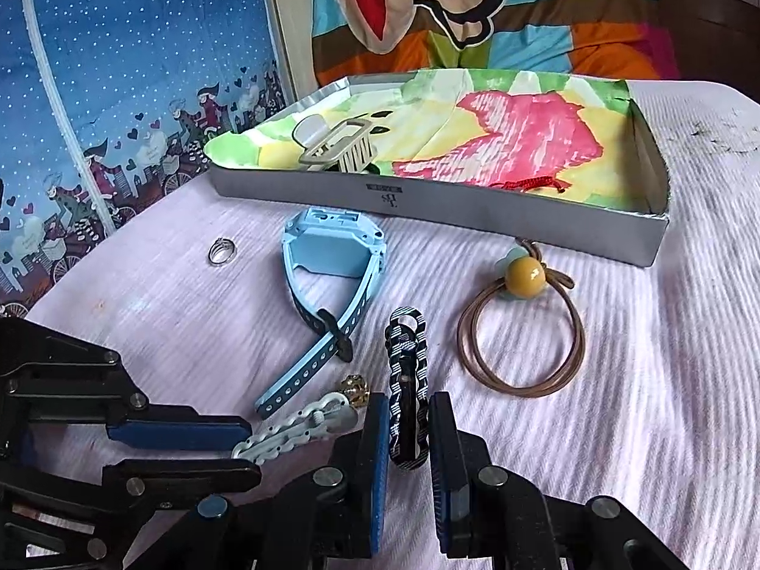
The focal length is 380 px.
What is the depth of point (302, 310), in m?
0.175
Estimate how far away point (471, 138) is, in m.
0.300
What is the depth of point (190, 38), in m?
0.681
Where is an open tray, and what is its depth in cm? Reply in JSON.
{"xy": [461, 209], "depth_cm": 20.3}
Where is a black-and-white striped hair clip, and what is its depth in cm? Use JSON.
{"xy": [409, 386], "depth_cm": 12.1}
